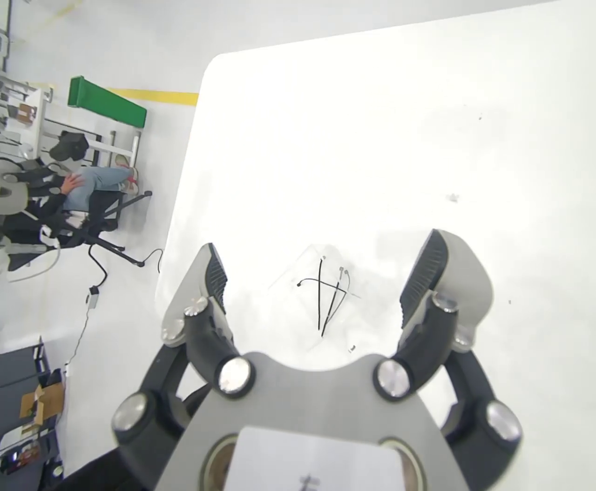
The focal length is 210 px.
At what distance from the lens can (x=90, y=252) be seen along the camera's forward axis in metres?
2.671

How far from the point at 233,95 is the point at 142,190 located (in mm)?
2332

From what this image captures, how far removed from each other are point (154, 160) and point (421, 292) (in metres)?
2.574

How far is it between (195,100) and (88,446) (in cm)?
402.8

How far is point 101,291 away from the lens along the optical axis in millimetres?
2500

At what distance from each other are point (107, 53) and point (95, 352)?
12.107 ft

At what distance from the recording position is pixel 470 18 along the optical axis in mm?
210

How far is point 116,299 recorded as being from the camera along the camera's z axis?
2290 mm

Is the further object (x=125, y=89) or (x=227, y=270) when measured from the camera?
(x=125, y=89)

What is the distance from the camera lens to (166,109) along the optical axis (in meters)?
1.905

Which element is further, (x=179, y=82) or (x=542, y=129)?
(x=179, y=82)

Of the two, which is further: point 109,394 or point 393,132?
point 109,394

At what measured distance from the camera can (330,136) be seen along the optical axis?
0.286m

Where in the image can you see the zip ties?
[328, 297]

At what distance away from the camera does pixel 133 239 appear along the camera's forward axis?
2.126 m

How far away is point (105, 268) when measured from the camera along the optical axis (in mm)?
2473

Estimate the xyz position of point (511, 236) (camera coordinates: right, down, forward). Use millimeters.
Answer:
(178, 7, 188)

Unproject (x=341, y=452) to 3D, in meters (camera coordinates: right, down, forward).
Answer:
(0.005, 0.047, 0.043)
